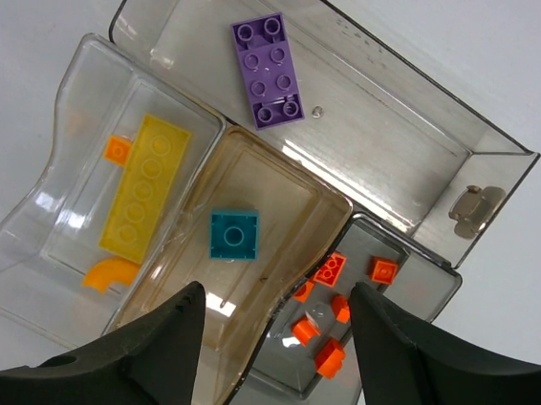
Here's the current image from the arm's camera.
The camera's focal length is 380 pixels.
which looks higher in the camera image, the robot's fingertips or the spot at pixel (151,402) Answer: the robot's fingertips
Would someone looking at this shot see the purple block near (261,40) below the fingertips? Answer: no
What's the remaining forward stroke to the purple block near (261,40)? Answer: 6.1 in
